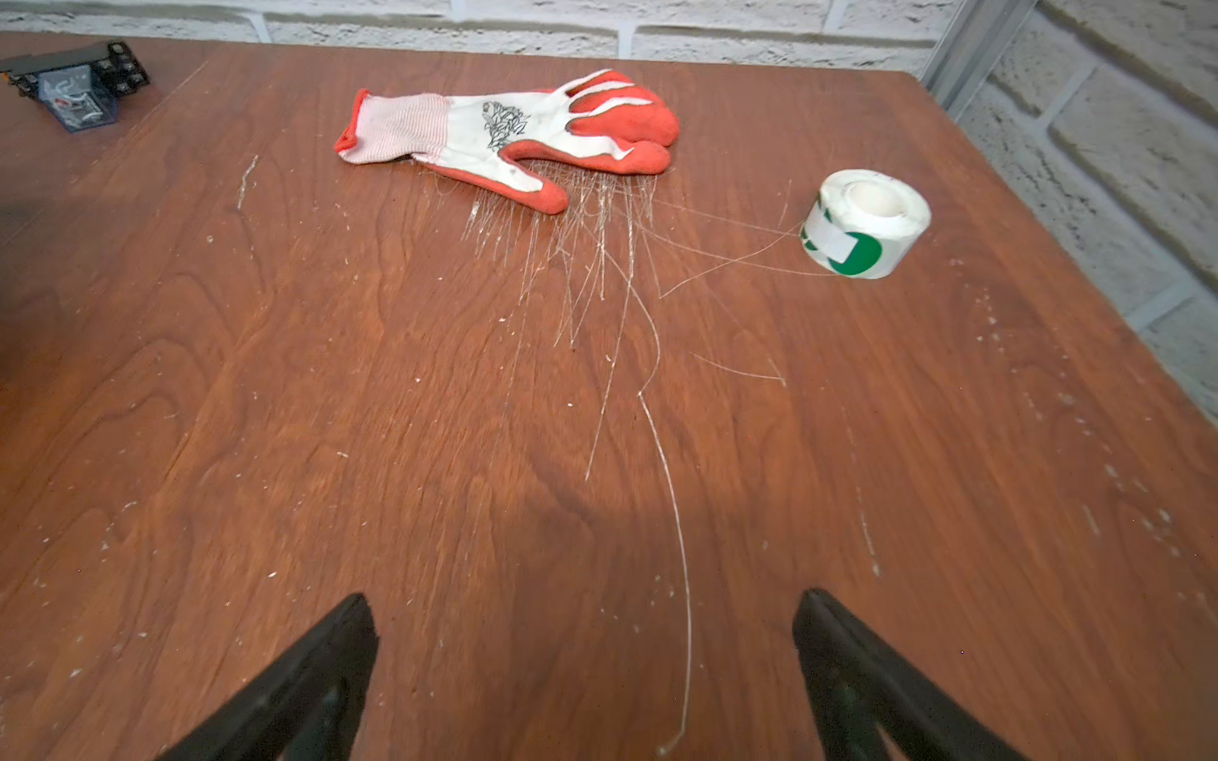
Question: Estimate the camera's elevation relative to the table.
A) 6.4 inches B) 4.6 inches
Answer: A

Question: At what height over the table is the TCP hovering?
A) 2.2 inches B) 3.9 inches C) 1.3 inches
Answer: A

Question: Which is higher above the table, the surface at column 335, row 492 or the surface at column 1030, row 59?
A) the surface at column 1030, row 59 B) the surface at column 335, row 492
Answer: A

